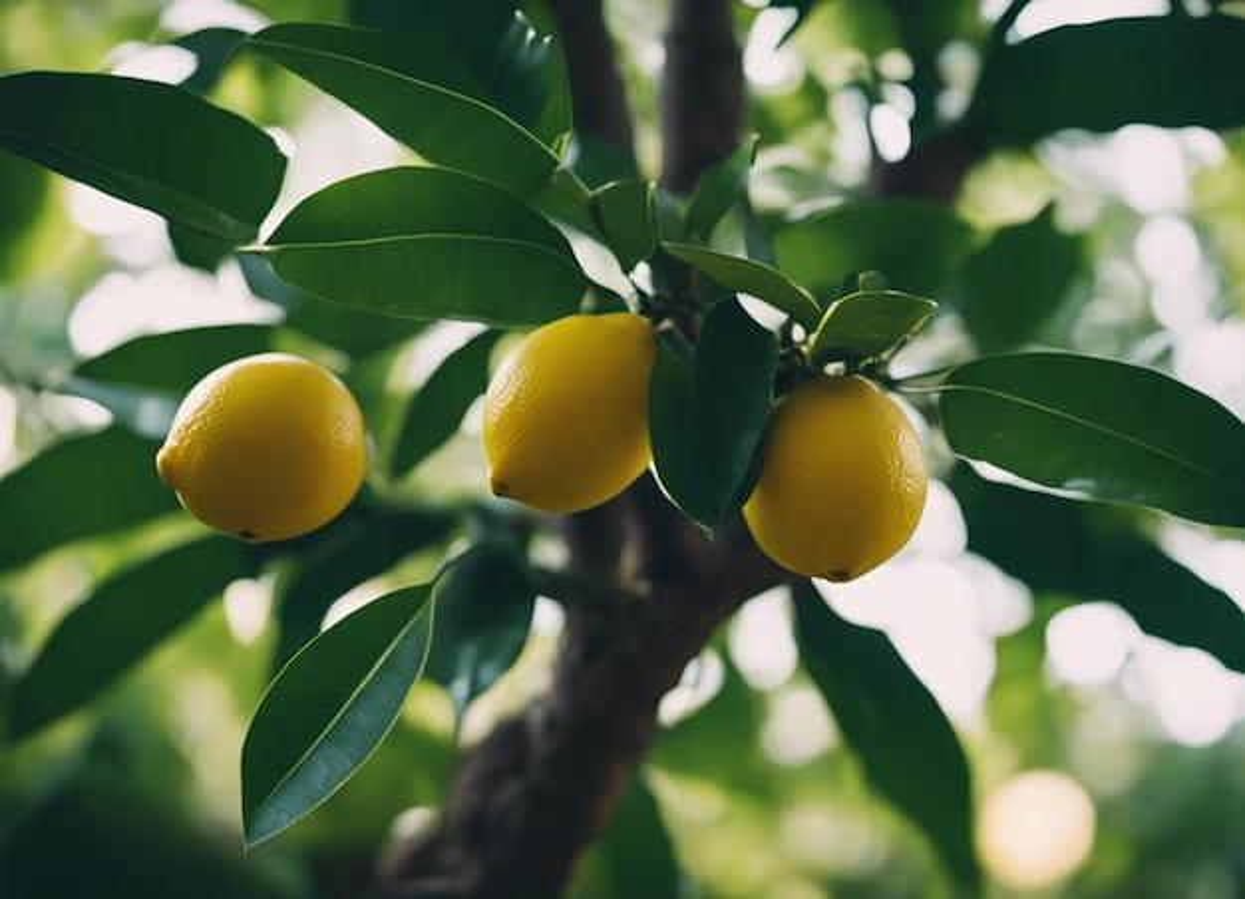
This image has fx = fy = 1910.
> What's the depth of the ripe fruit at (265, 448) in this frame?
Seen from the camera, the ripe fruit at (265, 448) lies at a depth of 25.3in.
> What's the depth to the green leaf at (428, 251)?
The distance between the camera and the green leaf at (428, 251) comes out to 25.2in.
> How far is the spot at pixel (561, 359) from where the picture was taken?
The spot at pixel (561, 359) appears at a camera distance of 24.5in.
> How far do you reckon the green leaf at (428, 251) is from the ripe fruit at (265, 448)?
The segment joining the green leaf at (428, 251) and the ripe fruit at (265, 448) has a length of 3.4in.
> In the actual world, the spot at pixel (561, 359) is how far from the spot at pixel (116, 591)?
The 3D distance between the spot at pixel (561, 359) and the spot at pixel (116, 591) comes to 13.5in.
